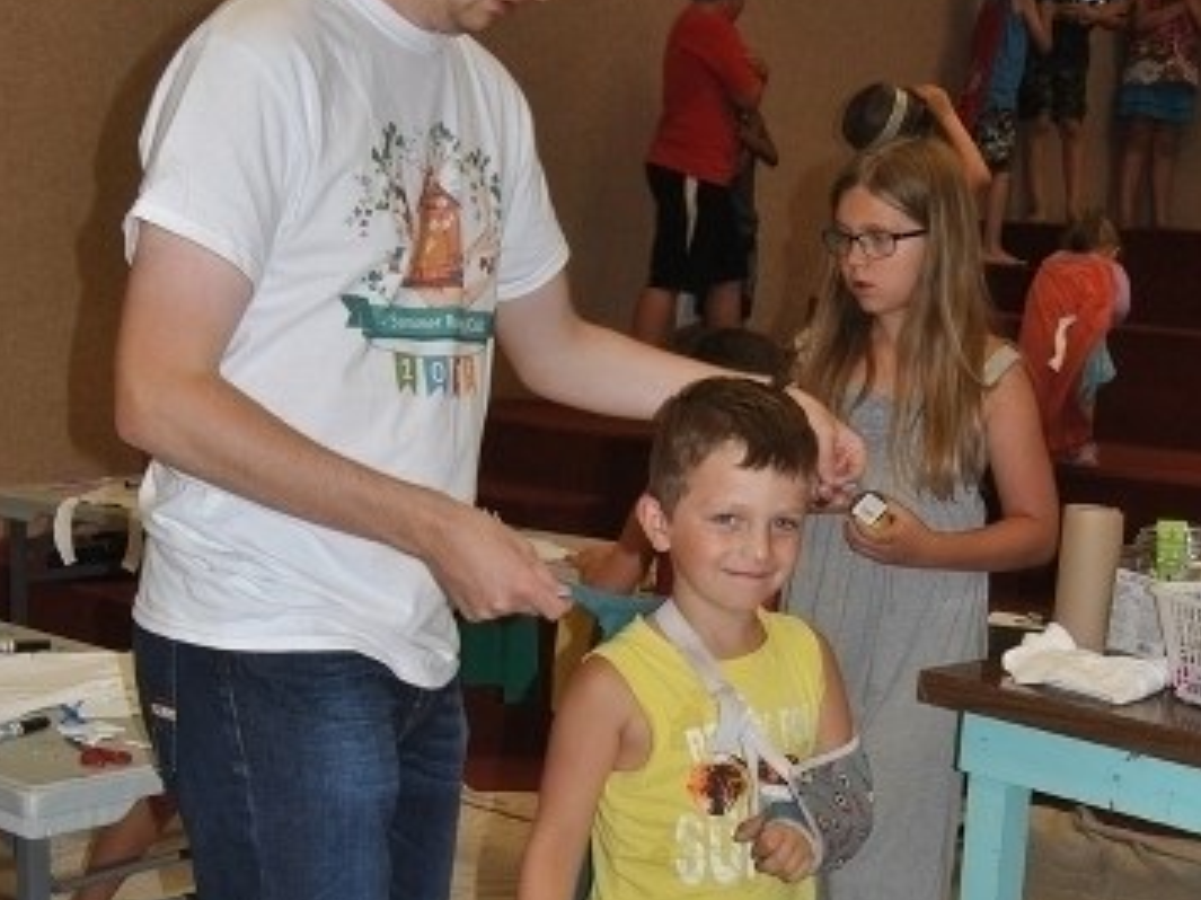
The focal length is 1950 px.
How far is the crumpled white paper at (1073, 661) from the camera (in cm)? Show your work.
Edges: (1004, 652), (1166, 685)
True size ≈ 21.0 cm
Size in the image = sqrt((1166 - 1004)^2 + (685 - 652)^2) = 165 px
Distance from the camera = focal length * true size / size in the image = 1950 * 21.0 / 165 = 248.2 cm
